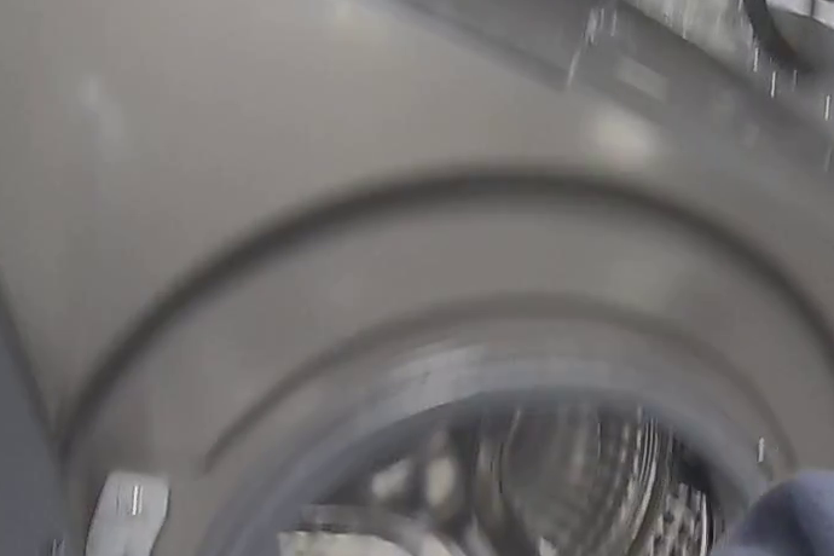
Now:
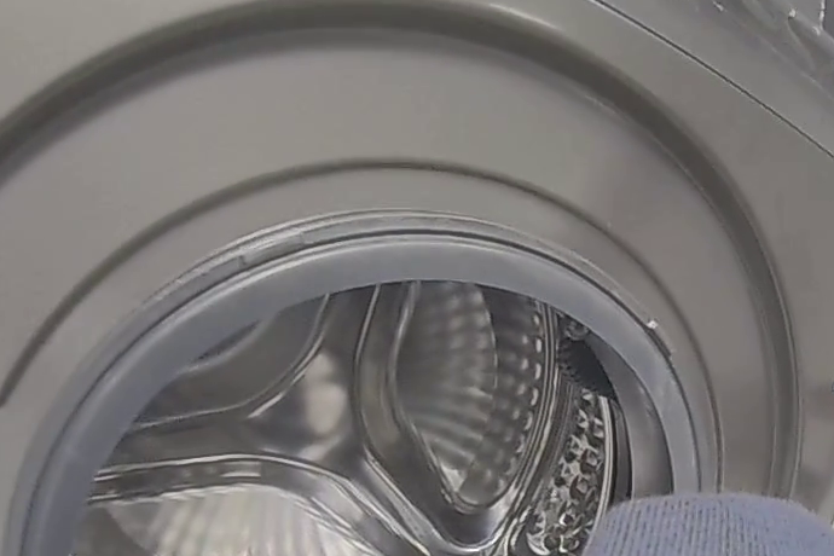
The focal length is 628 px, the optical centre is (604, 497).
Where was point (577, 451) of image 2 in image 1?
[665, 538]
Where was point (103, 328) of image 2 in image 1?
[308, 416]
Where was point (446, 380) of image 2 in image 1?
[550, 462]
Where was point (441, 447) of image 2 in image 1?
[539, 524]
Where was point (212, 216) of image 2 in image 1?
[409, 336]
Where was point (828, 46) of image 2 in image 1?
out of view
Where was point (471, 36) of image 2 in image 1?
[633, 204]
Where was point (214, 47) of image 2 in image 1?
[426, 197]
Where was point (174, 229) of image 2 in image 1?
[377, 342]
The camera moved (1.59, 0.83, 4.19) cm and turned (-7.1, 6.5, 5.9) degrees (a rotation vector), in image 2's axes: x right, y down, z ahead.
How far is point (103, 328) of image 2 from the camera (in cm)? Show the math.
In image 1: (308, 416)
Lens distortion: too large to triangulate
Estimated depth ≈ 15.5 cm
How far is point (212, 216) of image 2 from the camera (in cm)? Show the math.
In image 1: (409, 336)
Lens distortion: too large to triangulate
Estimated depth ≈ 16.3 cm
